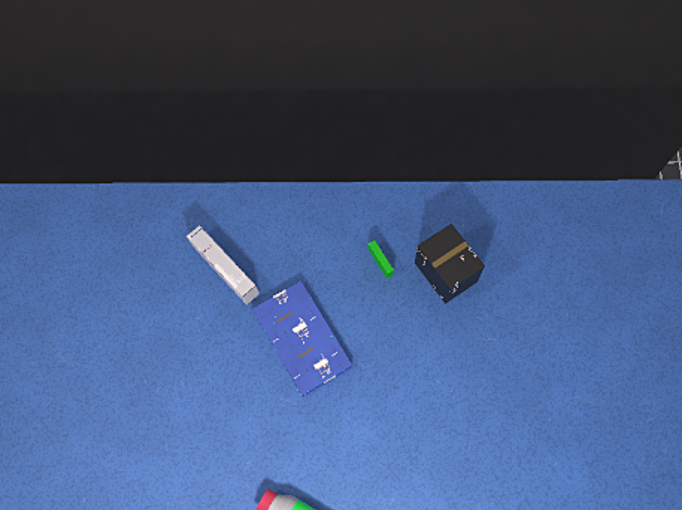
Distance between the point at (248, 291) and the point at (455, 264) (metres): 0.272
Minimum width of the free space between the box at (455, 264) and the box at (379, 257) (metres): 0.034
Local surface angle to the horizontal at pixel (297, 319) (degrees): 0
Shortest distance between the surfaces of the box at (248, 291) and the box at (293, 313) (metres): 0.013
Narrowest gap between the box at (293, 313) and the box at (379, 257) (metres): 0.102
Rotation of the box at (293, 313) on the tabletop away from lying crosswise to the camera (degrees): 59
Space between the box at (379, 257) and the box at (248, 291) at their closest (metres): 0.161
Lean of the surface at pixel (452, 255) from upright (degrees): 90
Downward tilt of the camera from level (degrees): 71
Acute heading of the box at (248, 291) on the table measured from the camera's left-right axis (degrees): 47
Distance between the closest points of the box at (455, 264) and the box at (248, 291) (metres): 0.216
